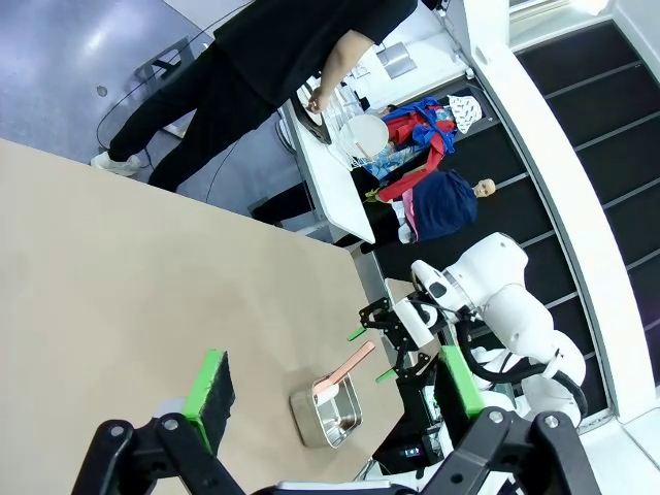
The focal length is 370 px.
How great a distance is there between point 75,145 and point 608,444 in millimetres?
3648

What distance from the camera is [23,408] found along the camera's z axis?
0.764 ft

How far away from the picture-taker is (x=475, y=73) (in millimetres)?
3045

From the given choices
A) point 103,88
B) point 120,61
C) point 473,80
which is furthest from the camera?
point 473,80

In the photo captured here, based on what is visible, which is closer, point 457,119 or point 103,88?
point 103,88

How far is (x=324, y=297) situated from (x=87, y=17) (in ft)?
6.775

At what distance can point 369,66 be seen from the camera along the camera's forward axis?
3357mm

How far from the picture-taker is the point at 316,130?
1.488 metres

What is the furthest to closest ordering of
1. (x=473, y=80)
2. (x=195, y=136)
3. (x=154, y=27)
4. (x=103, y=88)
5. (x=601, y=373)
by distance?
1. (x=473, y=80)
2. (x=601, y=373)
3. (x=154, y=27)
4. (x=103, y=88)
5. (x=195, y=136)

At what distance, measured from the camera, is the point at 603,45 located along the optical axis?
2447mm

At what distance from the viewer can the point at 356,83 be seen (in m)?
3.410

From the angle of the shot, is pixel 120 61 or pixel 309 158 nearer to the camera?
pixel 309 158

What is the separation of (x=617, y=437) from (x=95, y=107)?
3865 mm

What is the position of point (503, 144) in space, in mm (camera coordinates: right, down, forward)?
(1509, -938, 2910)

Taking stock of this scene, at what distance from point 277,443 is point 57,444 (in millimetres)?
364

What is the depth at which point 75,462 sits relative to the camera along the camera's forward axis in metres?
0.256

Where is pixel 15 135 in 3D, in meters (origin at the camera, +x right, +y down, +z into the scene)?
(-1.194, -0.449, 1.013)

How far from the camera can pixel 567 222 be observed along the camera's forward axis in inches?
101.03

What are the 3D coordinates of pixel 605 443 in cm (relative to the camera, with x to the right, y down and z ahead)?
(200.2, 138.0, 191.8)

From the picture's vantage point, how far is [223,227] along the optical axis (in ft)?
2.157

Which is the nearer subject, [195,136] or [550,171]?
[195,136]

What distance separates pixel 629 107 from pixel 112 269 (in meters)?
3.741

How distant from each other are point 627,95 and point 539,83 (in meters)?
0.880
